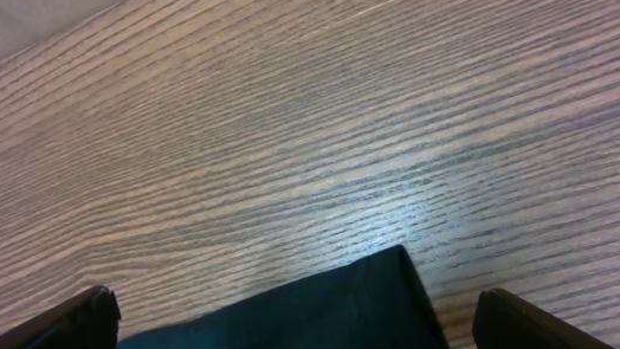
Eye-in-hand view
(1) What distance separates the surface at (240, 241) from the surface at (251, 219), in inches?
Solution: 0.4 inches
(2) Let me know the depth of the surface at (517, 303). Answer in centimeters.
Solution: 8.3 centimeters
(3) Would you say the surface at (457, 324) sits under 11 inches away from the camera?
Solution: yes
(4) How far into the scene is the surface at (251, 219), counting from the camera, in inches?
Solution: 7.0 inches
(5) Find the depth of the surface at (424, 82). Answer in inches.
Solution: 6.8 inches
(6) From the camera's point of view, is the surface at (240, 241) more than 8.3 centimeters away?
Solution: yes
